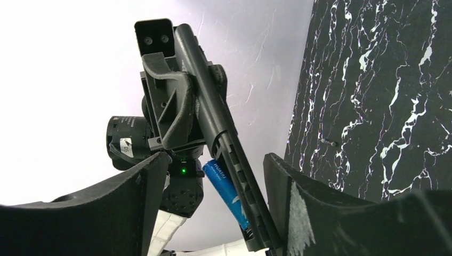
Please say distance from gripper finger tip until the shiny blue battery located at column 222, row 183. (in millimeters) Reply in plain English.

Right now, the shiny blue battery located at column 222, row 183 is 23 mm from the gripper tips.

